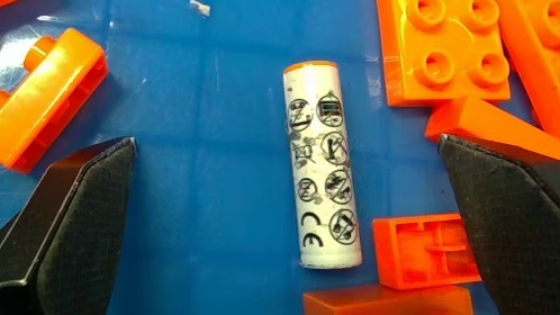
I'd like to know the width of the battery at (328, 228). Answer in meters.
Roughly 0.013 m.
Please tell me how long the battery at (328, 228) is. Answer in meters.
Roughly 0.049 m.
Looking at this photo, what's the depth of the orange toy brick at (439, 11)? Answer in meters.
Roughly 0.116 m.
